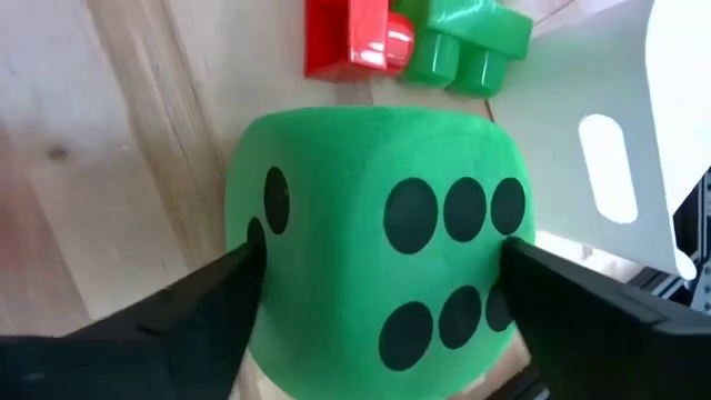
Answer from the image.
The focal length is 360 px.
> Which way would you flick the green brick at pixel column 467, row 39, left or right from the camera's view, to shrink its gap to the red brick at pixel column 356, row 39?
Left.
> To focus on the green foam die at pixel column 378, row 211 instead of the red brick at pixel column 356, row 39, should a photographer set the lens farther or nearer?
Nearer.
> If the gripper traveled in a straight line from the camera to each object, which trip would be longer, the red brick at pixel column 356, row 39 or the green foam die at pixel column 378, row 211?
The red brick.
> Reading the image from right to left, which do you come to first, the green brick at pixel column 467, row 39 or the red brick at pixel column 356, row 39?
The green brick.
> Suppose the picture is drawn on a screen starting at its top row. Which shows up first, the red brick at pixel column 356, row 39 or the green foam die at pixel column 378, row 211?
The red brick.
